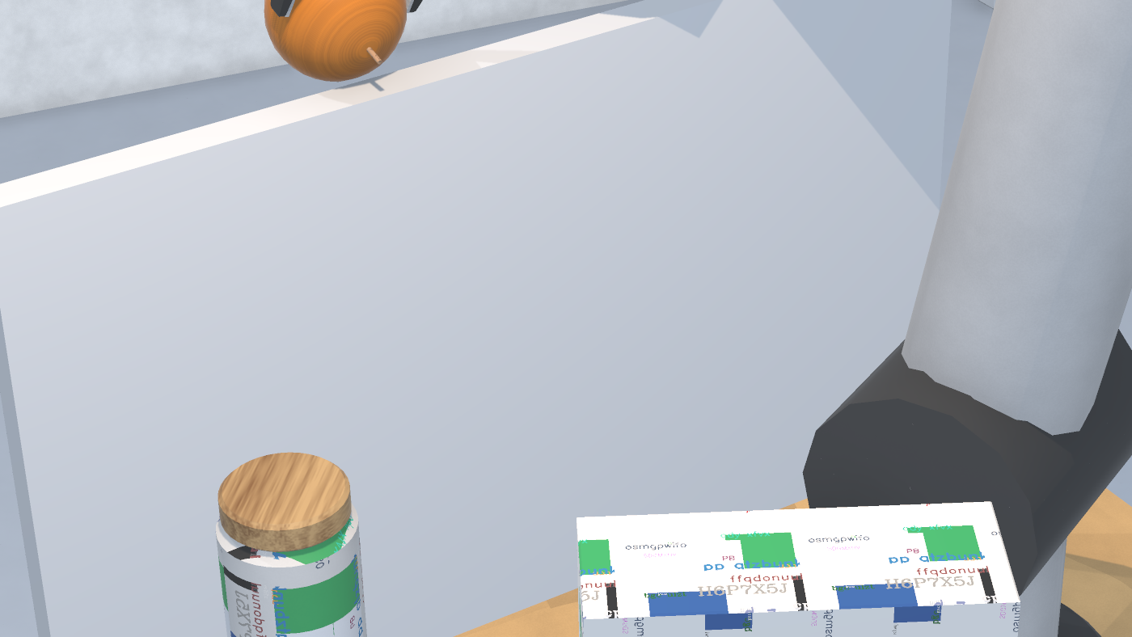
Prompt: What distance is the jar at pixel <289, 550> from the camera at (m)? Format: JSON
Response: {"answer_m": 1.175}

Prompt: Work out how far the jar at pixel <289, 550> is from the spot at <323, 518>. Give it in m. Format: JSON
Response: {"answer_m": 0.020}

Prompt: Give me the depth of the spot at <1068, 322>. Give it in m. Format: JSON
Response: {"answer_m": 1.098}

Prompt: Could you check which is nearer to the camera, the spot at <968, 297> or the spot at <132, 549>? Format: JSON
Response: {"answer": "spot at <968, 297>"}

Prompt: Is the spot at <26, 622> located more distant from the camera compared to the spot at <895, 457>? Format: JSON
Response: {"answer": true}

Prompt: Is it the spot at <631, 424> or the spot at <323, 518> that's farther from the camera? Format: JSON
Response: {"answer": "spot at <631, 424>"}

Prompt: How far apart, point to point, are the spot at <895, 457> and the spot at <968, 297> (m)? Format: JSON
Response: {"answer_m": 0.080}

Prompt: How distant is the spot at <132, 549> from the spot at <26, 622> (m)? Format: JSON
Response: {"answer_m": 1.518}

